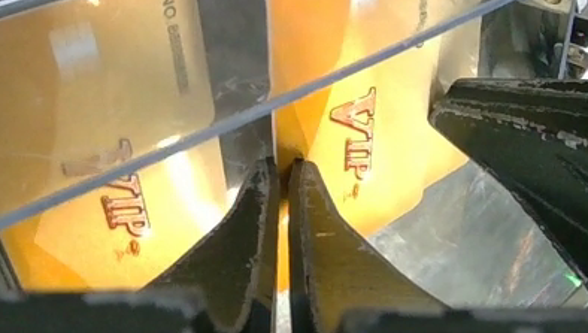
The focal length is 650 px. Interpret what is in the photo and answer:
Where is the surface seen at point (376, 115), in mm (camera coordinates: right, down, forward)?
(21, -13, 162)

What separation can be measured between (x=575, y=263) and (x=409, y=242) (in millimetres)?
87

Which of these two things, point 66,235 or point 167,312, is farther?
point 66,235

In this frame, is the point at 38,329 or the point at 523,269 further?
the point at 523,269

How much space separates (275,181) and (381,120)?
4.5cm

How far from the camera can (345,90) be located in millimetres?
149

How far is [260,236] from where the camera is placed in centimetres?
9.8

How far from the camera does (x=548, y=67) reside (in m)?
0.196

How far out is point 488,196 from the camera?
0.876 feet

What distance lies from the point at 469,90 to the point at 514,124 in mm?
19

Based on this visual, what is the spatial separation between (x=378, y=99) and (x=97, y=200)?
7.1 cm

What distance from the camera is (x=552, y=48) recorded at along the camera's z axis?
190 mm

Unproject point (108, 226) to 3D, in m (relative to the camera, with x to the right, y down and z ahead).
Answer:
(-0.044, 0.014, 0.154)

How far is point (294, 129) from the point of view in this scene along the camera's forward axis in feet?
0.473

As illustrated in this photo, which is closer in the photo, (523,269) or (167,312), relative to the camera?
(167,312)

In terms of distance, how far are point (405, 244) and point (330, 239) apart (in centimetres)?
15.4

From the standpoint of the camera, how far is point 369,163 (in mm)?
169

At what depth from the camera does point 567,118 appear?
0.148 metres

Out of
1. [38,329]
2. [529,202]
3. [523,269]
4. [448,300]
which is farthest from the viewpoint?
[523,269]

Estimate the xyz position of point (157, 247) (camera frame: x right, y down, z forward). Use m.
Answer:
(-0.034, 0.020, 0.166)

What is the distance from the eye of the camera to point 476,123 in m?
0.165

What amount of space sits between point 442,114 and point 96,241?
3.68 inches

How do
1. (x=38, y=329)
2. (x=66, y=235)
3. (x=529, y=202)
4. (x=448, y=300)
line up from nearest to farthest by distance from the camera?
(x=38, y=329) → (x=66, y=235) → (x=529, y=202) → (x=448, y=300)
